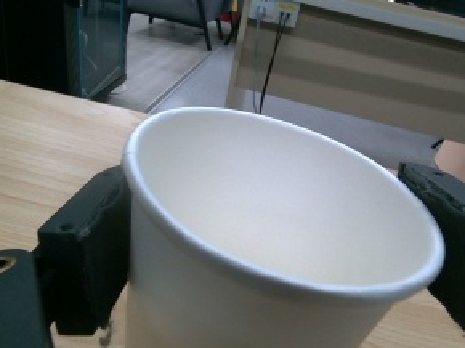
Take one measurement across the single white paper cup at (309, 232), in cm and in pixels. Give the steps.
Physical size: about 6.5 cm
Opposite edges: (130, 232), (440, 232)
Size in the image = 440 - 130 = 310 px
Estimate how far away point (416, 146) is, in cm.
205.3
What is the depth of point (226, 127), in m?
0.106
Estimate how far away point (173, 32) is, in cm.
335.1
